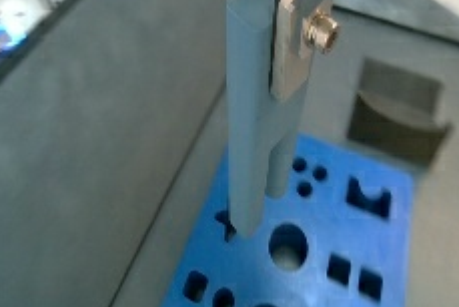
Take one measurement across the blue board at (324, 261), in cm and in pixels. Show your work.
True span ≈ 23.9 cm
Edge pixels: (184, 251), (406, 268)
Span in pixels = √((406 − 184)² + (268 − 251)²) = 223 px
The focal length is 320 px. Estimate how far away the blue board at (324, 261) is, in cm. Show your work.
Distance = focal length × true span / span in pixels = 320 × 23.9 / 223 = 34.3 cm
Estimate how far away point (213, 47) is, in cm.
52.6
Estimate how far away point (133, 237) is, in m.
0.399
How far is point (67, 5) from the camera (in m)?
0.380
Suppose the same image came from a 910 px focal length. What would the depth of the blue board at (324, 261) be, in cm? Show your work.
Distance = focal length × true span / span in pixels = 910 × 23.9 / 223 = 97.5 cm
